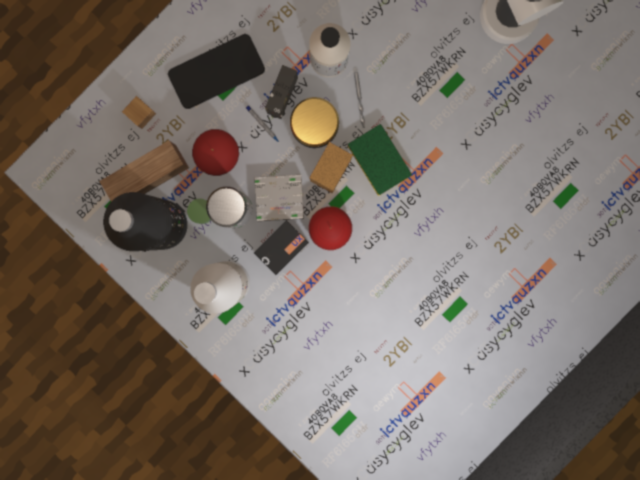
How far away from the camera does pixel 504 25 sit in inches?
56.32

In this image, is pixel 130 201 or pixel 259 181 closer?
pixel 130 201

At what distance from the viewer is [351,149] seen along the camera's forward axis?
4.730ft

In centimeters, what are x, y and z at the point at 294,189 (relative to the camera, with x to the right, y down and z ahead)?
(-4.4, -8.7, 144.2)

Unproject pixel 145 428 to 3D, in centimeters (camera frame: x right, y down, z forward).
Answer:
(-49.6, 53.6, 238.0)

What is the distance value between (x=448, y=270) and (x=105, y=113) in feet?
2.167

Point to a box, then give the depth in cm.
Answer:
(330,167), 137.5 cm

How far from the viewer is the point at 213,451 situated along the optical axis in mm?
2380

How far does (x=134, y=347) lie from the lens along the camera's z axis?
7.809ft

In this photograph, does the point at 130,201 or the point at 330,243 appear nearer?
the point at 130,201

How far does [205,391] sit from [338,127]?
1.188m

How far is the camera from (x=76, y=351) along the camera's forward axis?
2380 mm

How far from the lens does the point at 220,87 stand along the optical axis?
1458 millimetres

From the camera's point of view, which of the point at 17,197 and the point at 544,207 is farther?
the point at 17,197

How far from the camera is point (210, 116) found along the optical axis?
1466mm

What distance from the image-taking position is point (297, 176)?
1.442m

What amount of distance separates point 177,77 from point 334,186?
345mm

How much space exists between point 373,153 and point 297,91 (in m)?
0.174
